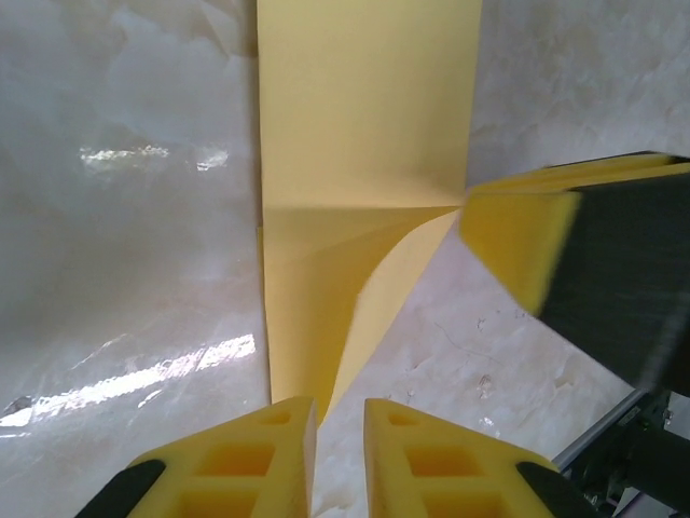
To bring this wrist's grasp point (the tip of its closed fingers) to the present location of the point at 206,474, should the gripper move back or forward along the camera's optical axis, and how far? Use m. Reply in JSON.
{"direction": "back", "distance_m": 0.029}

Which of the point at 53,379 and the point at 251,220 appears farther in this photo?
the point at 251,220

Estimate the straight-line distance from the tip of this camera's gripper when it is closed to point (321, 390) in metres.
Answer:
0.077

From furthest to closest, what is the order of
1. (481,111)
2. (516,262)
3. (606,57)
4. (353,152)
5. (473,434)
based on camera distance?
(606,57), (481,111), (353,152), (516,262), (473,434)

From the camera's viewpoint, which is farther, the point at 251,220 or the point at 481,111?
the point at 481,111

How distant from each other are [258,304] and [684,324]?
119 millimetres

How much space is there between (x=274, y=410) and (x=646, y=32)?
1.099 ft

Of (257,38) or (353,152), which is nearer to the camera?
(257,38)

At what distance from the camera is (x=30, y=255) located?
0.104 metres

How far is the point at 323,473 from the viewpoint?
0.591 feet

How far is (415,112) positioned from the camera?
0.168m

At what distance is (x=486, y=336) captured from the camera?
0.764 ft

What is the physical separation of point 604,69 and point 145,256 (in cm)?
27.3

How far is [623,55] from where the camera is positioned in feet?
0.853

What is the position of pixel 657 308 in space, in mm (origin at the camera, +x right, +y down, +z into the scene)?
(78, 11, 102)

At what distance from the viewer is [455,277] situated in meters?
0.205

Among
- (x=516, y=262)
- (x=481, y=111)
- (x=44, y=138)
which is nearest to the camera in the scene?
(x=44, y=138)

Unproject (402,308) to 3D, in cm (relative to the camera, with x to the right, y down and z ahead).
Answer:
(2.8, 2.0, 18.7)

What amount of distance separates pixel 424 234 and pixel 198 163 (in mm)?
101

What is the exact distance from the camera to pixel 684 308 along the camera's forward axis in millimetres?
101

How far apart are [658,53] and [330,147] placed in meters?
0.282

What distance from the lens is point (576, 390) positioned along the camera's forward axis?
32.6 centimetres

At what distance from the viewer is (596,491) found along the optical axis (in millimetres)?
370

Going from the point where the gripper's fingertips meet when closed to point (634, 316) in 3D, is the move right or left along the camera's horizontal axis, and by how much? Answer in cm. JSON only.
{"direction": "right", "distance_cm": 7.3}

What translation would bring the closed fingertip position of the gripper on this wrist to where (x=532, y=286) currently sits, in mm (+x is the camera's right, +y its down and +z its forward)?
(53, -28, 23)

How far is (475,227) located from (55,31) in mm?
126

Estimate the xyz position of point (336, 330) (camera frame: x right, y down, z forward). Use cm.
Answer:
(0.0, 2.7, 16.6)
